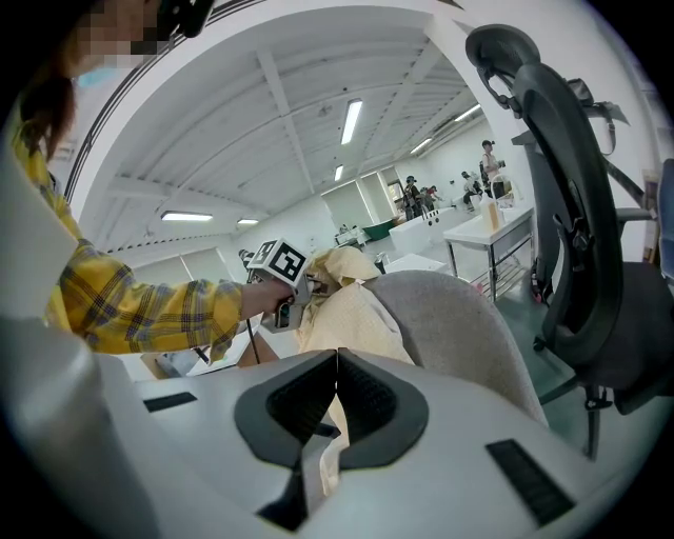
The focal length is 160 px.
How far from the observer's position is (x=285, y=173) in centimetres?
325.5

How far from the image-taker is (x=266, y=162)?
8.193ft

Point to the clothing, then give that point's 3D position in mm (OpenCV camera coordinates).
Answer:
(353, 311), at (27, 69, 268)

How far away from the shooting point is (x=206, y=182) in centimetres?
201.4

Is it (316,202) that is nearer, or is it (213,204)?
(213,204)

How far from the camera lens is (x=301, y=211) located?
15.595ft

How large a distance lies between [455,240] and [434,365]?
1209 mm

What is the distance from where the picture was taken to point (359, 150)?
12.217 feet

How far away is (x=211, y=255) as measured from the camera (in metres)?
4.348

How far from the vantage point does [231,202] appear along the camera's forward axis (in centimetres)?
315.0

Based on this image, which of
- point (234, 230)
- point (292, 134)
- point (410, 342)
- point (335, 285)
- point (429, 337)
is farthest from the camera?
point (234, 230)

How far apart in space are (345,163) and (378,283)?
16.934ft

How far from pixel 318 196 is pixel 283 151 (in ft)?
7.846

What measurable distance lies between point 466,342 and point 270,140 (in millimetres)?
3000

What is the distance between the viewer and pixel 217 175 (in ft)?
6.638

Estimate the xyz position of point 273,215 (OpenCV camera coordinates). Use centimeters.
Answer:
(-205.0, -176.9, 470.4)

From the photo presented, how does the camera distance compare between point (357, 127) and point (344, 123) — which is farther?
point (357, 127)

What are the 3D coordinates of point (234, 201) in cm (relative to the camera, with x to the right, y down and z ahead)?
(-248.7, -166.8, 325.9)
